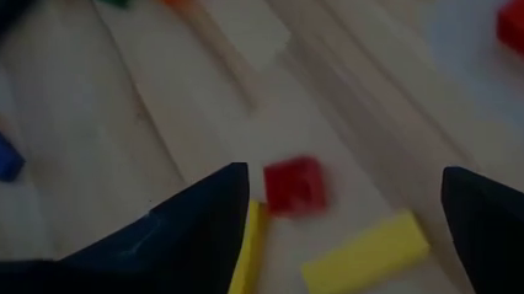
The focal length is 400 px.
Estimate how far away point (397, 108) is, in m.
0.253
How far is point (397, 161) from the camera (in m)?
0.243
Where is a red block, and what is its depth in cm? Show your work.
Position in the image: (293, 183)
Edge pixels: (266, 189), (326, 183)
Size in pixels = sqrt((326 - 266)^2 + (189 - 183)^2) = 60 px
True size ≈ 3.7 cm
Distance = focal length * true size / size in pixels = 400 * 3.7 / 60 = 24.7 cm
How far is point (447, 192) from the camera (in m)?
0.105
